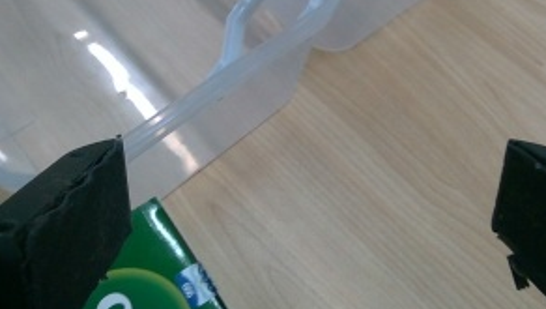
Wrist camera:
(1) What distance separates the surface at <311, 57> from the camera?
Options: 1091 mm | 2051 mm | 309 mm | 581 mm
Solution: 309 mm
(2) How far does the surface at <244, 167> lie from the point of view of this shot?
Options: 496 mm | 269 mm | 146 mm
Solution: 269 mm
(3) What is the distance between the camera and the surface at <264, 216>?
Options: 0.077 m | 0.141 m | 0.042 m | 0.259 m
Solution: 0.259 m
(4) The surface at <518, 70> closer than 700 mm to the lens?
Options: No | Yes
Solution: Yes
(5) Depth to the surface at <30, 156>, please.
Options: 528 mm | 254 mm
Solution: 254 mm
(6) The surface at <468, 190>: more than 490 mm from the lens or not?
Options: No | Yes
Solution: No
